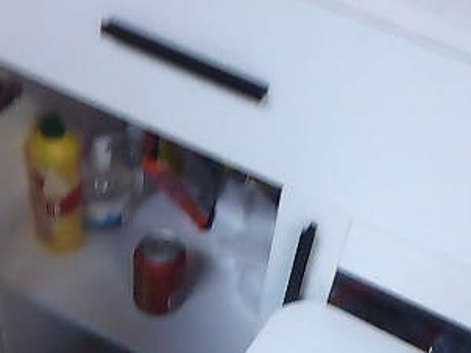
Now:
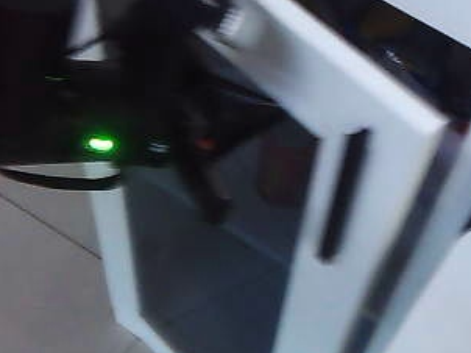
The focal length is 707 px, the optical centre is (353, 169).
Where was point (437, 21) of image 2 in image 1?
[236, 158]
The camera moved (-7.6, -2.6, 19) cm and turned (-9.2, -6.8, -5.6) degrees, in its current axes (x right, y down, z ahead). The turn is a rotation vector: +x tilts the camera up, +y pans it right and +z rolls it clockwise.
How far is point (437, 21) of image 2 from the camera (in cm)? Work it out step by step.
Same point in image 1: (236, 158)
Lens distortion: small
Without the rotation = (236, 158) rotated by (9.2, 6.8, 5.6) degrees = (327, 37)
Parallax in x = 327 − 437 = -110 px
Pixels from centre = 327 − 353 = -26 px
Depth = (focal length × move right − pixels from centre × move ahead) / parallax = (707 × (-7.6) − (-26) × 19) / (-110) = (-5373.2 − (-494)) / (-110) = -4879.2 / (-110) = 44.4 cm
